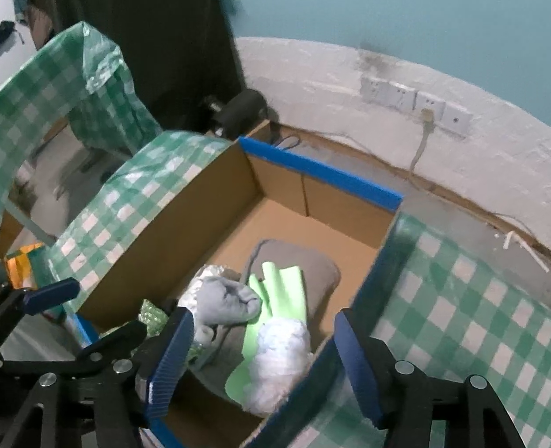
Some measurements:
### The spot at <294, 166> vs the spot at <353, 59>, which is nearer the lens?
The spot at <294, 166>

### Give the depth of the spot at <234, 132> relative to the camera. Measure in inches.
37.0 inches

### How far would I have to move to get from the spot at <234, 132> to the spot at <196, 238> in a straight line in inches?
26.6 inches

